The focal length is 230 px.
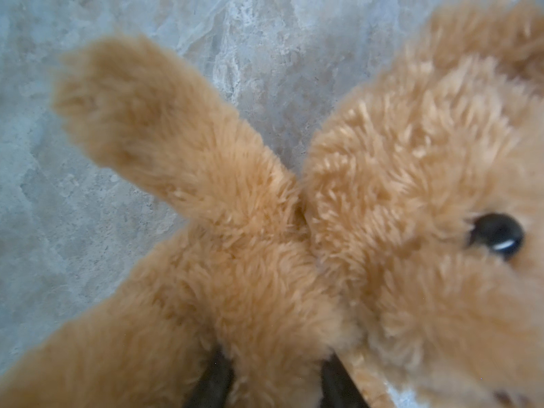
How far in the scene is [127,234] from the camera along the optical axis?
0.500 ft

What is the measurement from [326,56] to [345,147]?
0.359 feet

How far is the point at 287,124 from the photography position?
15.7cm

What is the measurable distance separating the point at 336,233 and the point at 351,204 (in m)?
0.01

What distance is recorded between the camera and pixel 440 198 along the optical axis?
2.76 inches

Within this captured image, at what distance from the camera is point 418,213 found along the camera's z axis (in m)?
0.07

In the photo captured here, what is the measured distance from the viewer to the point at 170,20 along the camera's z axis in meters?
0.16

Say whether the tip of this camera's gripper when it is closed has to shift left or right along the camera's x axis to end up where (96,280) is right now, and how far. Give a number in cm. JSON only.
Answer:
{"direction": "left", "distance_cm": 11.7}

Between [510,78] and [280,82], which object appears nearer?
[510,78]

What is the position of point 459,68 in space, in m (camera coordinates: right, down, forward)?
(0.060, -0.040, 0.075)

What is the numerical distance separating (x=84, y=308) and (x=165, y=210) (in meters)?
0.08

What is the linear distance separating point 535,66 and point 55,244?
249mm

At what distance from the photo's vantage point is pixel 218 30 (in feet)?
0.53

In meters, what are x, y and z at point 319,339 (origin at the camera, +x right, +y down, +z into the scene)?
(0.016, 0.042, 0.073)

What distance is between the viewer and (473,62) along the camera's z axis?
7.5cm

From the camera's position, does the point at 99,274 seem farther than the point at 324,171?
Yes

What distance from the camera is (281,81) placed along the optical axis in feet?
0.52

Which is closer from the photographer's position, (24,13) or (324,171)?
(324,171)

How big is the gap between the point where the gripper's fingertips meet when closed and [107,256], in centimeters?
12.8

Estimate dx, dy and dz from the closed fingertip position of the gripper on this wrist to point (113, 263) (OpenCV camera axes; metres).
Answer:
(-0.106, -0.019, 0.060)

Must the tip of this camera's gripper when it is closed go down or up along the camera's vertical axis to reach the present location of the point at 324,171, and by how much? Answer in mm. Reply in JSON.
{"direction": "up", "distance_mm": 67}

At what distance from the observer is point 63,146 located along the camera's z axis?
0.16m

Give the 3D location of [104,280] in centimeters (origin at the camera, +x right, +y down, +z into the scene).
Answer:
(-11.2, 4.8, 15.1)

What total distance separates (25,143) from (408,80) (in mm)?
224
